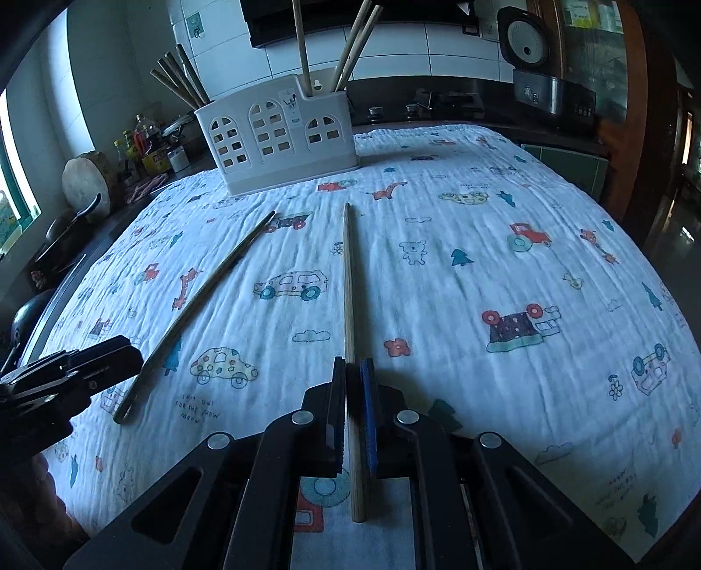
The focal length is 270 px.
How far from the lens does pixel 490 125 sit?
0.538 meters

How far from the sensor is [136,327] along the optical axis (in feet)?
0.615

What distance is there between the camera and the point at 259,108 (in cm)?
24.9

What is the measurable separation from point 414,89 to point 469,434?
1.197 m

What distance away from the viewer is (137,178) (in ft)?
2.324

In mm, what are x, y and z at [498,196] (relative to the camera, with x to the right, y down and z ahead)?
(149, -102, 227)

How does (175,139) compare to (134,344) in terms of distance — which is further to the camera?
(175,139)

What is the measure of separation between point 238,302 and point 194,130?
105.8 centimetres

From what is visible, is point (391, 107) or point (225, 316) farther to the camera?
point (391, 107)

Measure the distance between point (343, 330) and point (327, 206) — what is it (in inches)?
5.84

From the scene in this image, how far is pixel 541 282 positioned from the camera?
0.147 metres

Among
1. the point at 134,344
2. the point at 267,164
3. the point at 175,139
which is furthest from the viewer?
the point at 175,139

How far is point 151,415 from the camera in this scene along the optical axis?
0.417 ft

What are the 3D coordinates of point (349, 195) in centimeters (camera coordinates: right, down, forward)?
(0.0, -10.4, 25.9)

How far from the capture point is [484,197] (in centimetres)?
22.6

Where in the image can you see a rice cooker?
(552, 88)

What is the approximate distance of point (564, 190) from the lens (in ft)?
0.737

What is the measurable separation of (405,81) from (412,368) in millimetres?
1164
